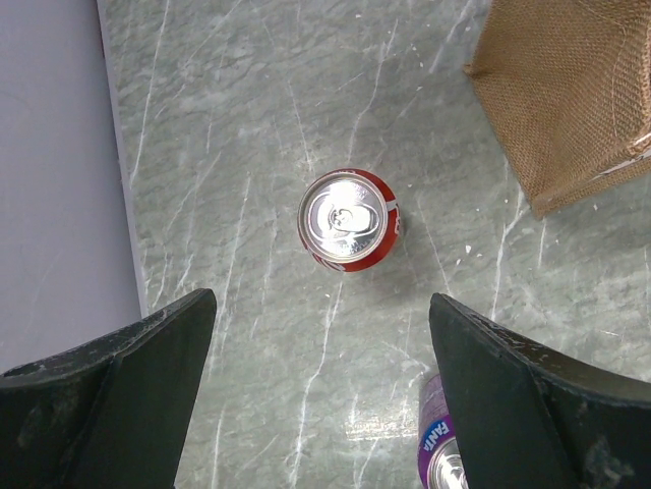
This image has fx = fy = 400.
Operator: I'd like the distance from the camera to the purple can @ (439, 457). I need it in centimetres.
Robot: 22.5
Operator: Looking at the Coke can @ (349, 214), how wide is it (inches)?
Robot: 2.4
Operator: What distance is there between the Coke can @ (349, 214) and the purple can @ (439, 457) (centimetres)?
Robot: 14.9
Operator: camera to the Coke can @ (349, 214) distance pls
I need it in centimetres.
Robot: 23.7
